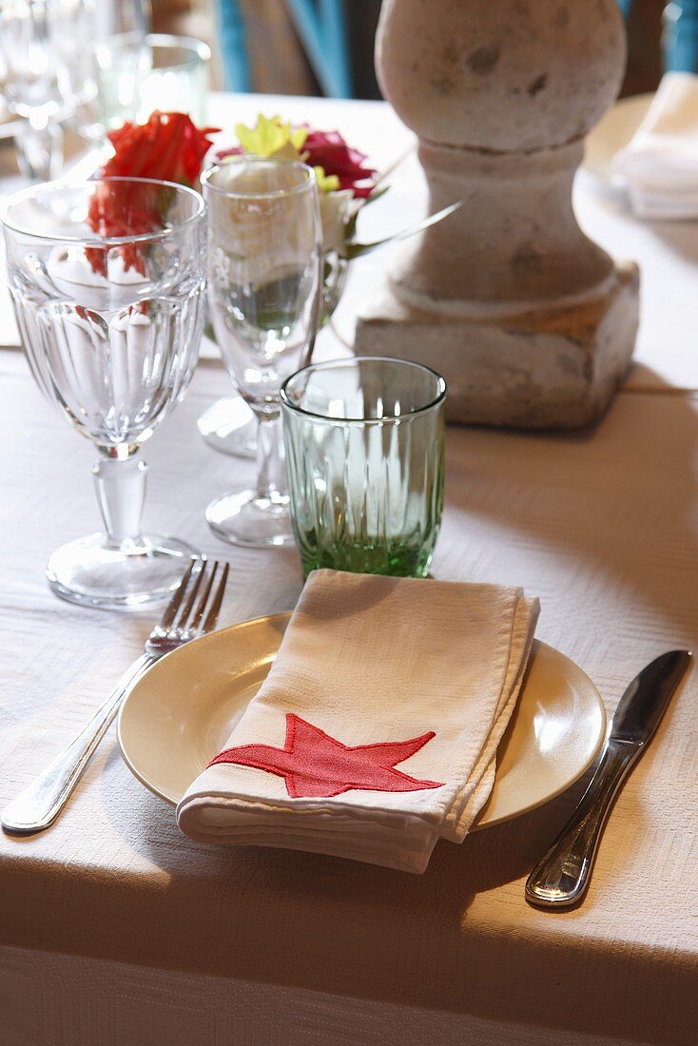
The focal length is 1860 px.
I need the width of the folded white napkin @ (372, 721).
10.5 cm

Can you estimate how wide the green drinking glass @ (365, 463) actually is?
7.1 cm

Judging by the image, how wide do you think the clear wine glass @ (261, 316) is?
5.3 cm

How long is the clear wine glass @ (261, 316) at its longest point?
19.1 cm

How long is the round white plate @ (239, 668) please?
19.1 cm

